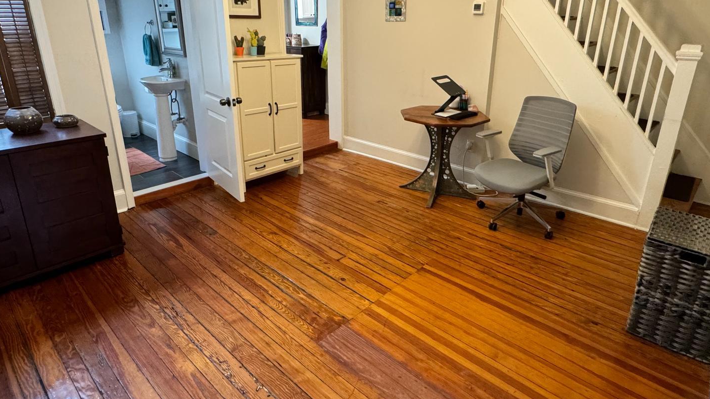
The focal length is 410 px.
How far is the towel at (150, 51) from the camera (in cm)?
444.9
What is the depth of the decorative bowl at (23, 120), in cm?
261.3
